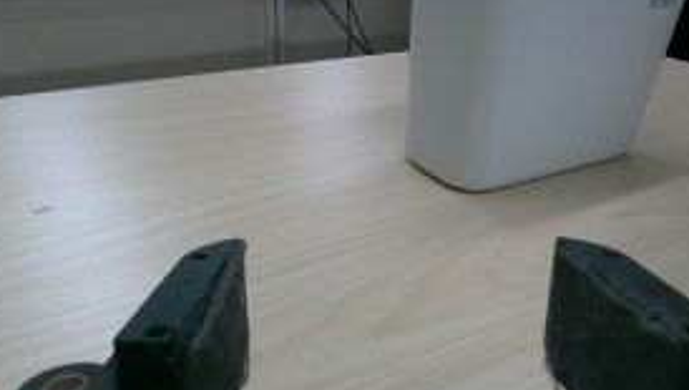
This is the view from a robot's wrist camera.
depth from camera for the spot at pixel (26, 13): 50.1in
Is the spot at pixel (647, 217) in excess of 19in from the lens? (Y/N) N
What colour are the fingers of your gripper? Dark, almost black
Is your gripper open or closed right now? It is open, with its two fingers spread apart.
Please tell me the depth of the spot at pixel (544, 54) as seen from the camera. 10.1in
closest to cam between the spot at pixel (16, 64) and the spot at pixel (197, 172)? the spot at pixel (197, 172)
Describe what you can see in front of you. A white container with rounded corners sits on a light wood-grain table, with the two fingers of a gripper in the foreground.
